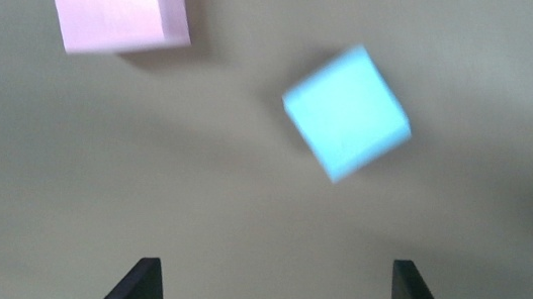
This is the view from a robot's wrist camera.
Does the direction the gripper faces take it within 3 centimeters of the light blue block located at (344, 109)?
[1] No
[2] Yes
[1] No
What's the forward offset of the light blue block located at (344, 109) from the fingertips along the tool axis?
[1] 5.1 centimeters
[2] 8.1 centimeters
[2] 8.1 centimeters
